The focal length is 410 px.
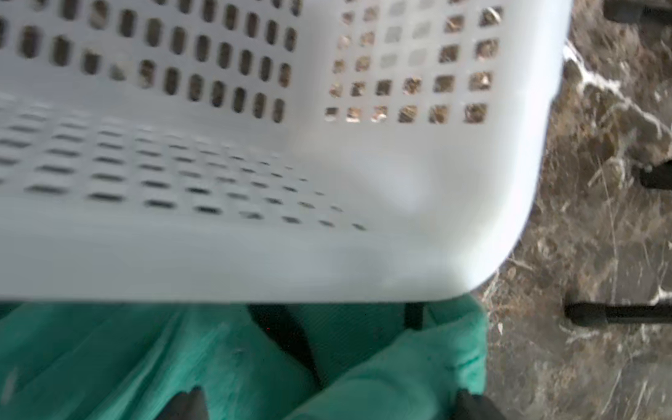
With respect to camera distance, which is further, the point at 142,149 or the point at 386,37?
the point at 386,37

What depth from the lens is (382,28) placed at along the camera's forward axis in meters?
0.171

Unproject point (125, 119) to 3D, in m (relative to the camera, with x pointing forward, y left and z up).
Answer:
(0.160, 0.082, 0.034)

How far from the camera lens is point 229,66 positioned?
0.584ft

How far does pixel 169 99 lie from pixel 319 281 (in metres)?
0.110

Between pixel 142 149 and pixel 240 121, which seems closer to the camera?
pixel 142 149

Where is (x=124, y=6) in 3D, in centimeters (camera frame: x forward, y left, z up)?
(15.6, 8.2, 7.4)

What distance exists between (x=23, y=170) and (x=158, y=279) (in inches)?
1.44

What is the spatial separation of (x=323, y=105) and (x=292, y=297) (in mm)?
119

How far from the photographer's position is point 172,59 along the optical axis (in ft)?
0.545

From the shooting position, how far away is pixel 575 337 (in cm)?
34.7

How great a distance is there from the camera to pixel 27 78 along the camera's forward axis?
14.4 centimetres

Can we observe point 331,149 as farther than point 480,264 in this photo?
Yes

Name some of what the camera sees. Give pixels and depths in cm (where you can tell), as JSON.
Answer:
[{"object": "fabric", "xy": [44, 394]}, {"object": "basket", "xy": [140, 255], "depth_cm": 7.9}]

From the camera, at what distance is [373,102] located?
6.77 inches

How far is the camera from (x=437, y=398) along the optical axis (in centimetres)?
10.1

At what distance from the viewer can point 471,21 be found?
0.140 meters

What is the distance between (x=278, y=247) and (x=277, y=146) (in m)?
0.106
